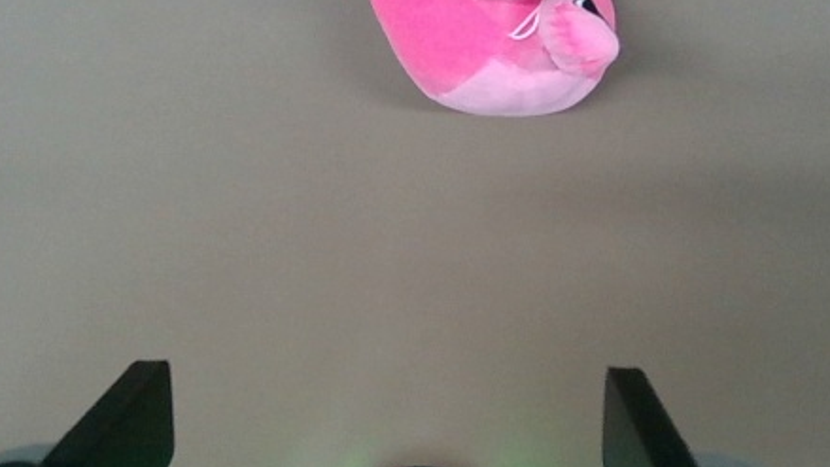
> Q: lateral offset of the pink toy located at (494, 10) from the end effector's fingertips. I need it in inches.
right: 2 inches
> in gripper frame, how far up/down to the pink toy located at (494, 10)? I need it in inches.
up: 4 inches
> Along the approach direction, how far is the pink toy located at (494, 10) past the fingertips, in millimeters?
approximately 285 millimeters
